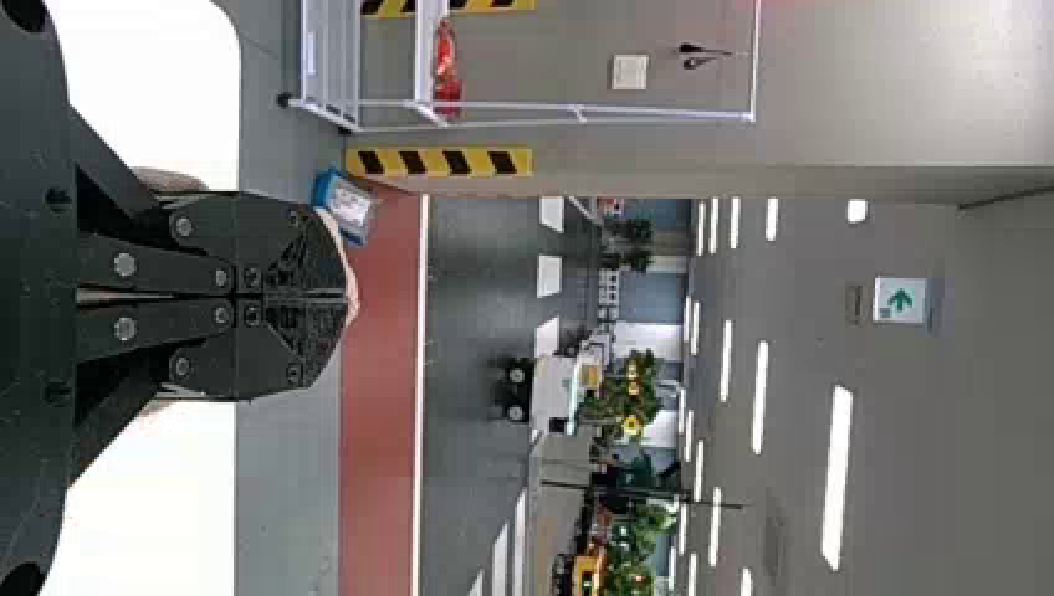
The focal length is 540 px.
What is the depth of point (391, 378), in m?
2.819
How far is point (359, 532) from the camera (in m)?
2.533
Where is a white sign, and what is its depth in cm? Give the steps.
Position in the image: (901, 291)
Edge pixels: (901, 279), (901, 321)
Span in pixels = 321 − 279 = 42 px
Actual span ≈ 21.1 cm
Depth = focal length × actual span / span in pixels = 540 × 21.1 / 42 = 271.3 cm
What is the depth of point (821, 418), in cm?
415.2
